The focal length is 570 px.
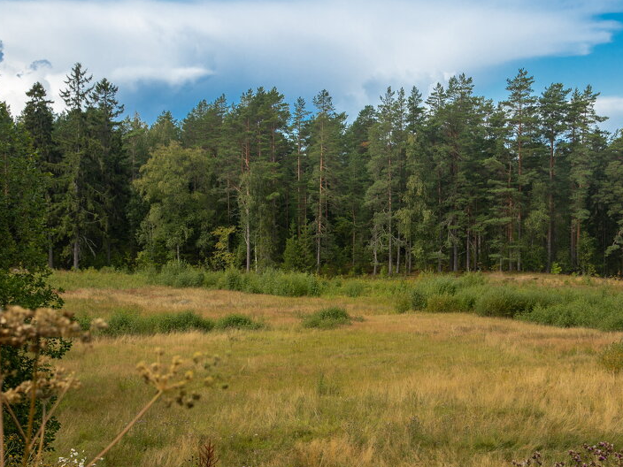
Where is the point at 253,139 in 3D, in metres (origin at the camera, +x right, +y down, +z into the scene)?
(-5.47, -9.16, 57.05)

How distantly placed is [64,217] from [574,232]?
47.6 m

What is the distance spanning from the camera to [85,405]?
10930 millimetres

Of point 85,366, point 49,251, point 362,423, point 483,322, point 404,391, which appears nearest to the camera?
point 362,423

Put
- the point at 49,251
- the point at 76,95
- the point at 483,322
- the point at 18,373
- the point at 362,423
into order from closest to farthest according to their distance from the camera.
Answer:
the point at 18,373
the point at 362,423
the point at 483,322
the point at 49,251
the point at 76,95

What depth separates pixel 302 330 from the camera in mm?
22428

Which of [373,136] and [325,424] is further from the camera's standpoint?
[373,136]

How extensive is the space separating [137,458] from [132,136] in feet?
230

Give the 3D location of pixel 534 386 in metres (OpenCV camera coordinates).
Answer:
(4.77, 3.29, 11.60)

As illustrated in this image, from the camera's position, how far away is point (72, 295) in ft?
106

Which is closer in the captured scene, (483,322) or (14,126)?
(14,126)

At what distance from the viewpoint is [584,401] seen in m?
10.3

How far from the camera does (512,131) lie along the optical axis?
50383 millimetres

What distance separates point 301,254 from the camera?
51.6 meters

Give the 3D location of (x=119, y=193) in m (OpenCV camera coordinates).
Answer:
(-18.67, -3.88, 58.72)

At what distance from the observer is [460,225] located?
167 ft

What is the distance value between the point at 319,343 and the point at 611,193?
143ft

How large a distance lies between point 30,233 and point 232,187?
46.3 meters

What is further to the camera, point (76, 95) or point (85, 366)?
point (76, 95)

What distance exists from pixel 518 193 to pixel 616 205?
10109 millimetres

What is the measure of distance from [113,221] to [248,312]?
35422 mm

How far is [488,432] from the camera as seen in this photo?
8.71 m

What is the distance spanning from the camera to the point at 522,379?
12.4 metres
